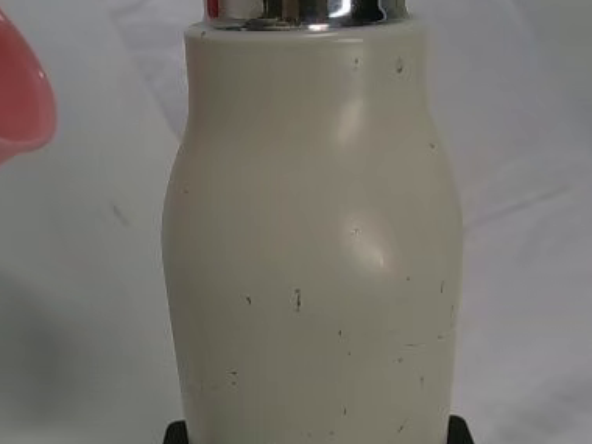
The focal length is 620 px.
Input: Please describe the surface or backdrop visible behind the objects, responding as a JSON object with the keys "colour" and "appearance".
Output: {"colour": "whitish grey", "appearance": "plain with faint creases"}
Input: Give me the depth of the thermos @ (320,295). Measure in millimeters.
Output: 113 millimetres.
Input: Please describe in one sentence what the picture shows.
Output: A cream-coloured bottle with a shiny metallic band at its top and small dark marks on its surface appears against a pale background, with part of a smooth pink object at the left edge.
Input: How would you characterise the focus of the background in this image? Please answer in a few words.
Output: Soft and somewhat blurred.
